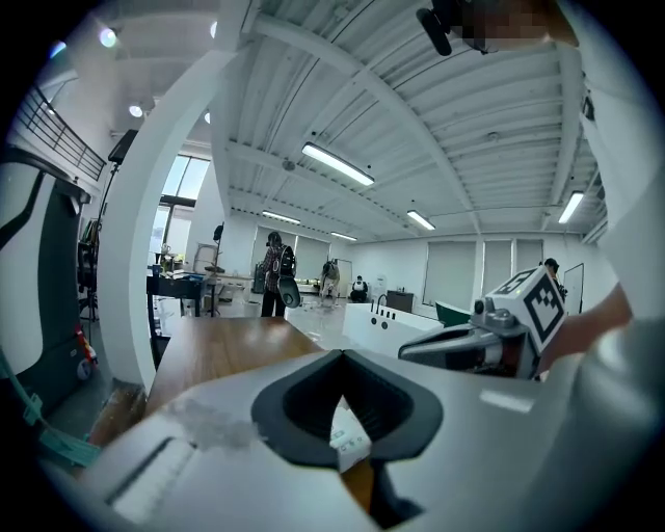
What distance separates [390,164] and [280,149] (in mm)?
1766

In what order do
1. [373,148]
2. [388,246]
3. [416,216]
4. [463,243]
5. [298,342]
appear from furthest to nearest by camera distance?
1. [388,246]
2. [463,243]
3. [416,216]
4. [373,148]
5. [298,342]

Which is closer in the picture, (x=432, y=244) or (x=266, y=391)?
(x=266, y=391)

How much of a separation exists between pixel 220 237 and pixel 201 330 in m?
2.46

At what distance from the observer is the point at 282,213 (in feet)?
13.84

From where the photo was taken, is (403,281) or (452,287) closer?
(452,287)

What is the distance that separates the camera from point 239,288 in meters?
4.78

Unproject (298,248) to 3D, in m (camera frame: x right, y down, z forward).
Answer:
(-1.242, -0.671, 5.043)

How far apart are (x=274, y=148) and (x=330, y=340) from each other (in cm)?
323.1

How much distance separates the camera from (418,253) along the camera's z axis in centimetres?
461.5

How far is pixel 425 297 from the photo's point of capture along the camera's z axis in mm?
4456

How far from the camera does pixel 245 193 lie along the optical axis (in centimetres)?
355.7

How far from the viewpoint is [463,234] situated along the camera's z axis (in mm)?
3695

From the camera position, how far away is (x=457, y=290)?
3762 mm

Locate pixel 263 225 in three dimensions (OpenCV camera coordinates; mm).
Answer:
(-2594, -1539, 5162)

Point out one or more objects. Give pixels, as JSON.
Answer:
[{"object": "pack", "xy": [348, 442]}]

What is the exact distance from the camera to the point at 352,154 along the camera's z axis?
6.740 feet

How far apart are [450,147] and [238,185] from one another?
4301 mm
